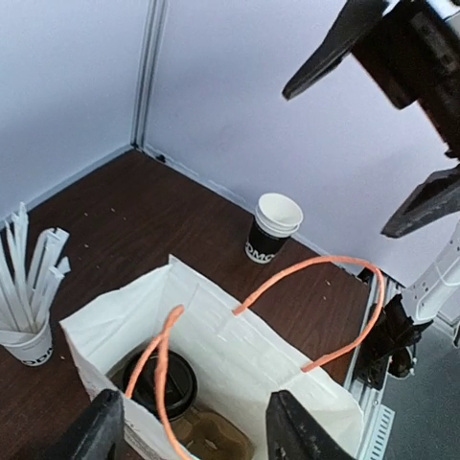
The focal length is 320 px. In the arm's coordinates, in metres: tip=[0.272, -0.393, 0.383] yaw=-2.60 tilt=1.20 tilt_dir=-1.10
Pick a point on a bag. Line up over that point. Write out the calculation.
Bag: at (240, 359)
Spot straight below the gripper: below the picture
Error right in the picture ~ 0.073 m
Error up in the picture ~ 0.090 m
Picture right, in the arm's axes = (cos(yaw), sin(yaw)) = (cos(-2.60), sin(-2.60)) = (-0.857, -0.516)
Picture up, in the arm's axes = (-sin(yaw), cos(yaw)) = (0.516, -0.857)
Move = error right * picture right + error up * picture up = 0.073 * (-0.857, -0.516) + 0.090 * (0.516, -0.857) = (-0.016, -0.115) m
Goal = tip + move = (0.272, -0.393) + (-0.016, -0.115) = (0.256, -0.508) m
Length of the move = sqrt((-0.016)**2 + (-0.115)**2) = 0.116 m
Lined up to begin with (within 0.02 m)? 0.116 >= 0.02, so no
